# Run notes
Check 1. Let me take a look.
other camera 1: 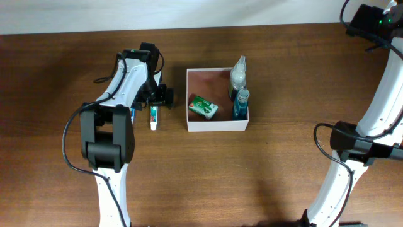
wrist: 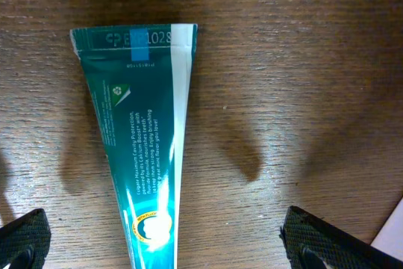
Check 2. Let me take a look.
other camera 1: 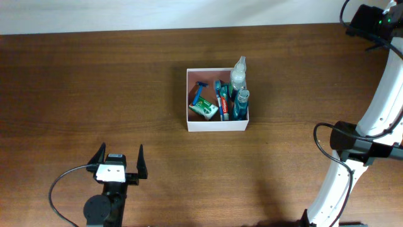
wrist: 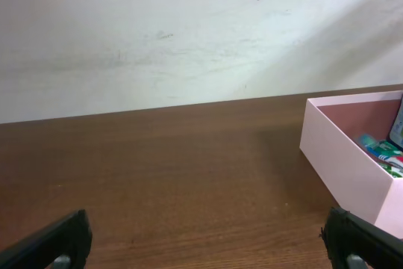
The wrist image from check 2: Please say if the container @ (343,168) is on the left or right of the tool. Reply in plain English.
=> That's right.
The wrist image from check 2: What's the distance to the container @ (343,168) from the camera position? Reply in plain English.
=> 0.295 meters or so.
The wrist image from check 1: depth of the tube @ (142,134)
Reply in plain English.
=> Its depth is about 0.077 meters.
